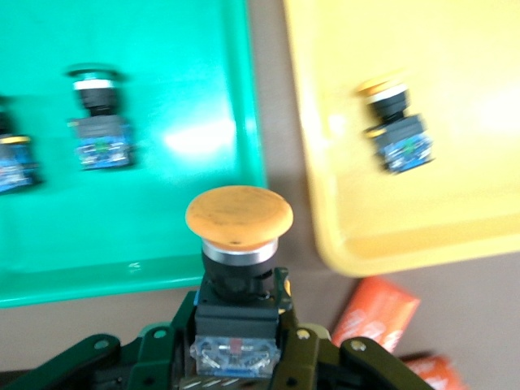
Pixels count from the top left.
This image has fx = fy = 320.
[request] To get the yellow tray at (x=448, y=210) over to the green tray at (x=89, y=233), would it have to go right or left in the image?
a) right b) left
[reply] b) left
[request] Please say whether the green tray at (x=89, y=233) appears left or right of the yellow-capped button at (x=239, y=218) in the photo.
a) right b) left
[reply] b) left
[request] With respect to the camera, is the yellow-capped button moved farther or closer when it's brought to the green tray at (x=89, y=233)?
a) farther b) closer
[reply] a) farther
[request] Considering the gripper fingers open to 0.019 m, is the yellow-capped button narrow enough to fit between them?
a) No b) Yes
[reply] a) No
